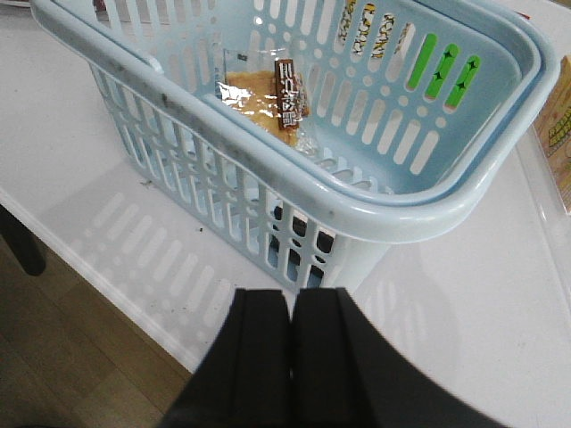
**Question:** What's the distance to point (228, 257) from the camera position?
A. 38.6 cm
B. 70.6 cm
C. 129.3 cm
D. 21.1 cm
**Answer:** A

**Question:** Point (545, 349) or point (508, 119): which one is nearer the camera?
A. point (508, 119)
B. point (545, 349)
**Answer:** A

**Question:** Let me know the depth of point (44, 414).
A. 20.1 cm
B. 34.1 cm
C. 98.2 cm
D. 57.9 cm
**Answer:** C

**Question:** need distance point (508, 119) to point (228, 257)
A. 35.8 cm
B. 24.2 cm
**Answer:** B

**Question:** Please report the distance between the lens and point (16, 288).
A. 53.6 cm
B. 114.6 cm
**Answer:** B

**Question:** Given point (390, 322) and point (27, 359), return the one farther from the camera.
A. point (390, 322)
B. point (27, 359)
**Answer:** B

